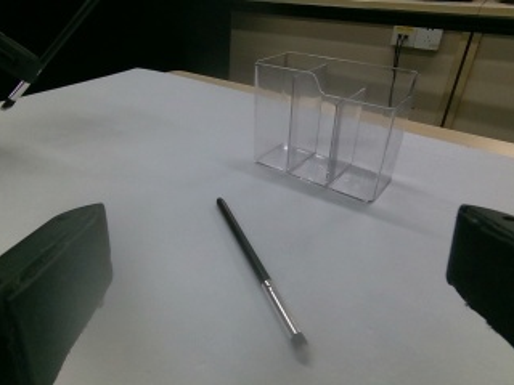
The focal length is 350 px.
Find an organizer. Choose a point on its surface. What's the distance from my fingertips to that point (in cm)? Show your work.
Where the fingertips would meet: at (274, 211), depth ≈ 11.2 cm
Organizer: at (333, 103), depth ≈ 27.7 cm
Ahead = object depth − fingertip depth = 27.7 − 11.2 = 16.5 cm
Right of the fingertips ≈ 6.0 cm
Down from the fingertips ≈ -7.7 cm
Distance = √(ahead² + right² + down²) = √(16.5² + 6.0² + (-7.7)²) = 19.2 cm
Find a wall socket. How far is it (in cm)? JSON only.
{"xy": [423, 39], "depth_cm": 126.7}
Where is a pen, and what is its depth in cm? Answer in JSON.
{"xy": [296, 336], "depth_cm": 18.6}
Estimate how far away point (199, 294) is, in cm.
21.5
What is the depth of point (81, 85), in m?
0.593
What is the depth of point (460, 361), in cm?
17.8
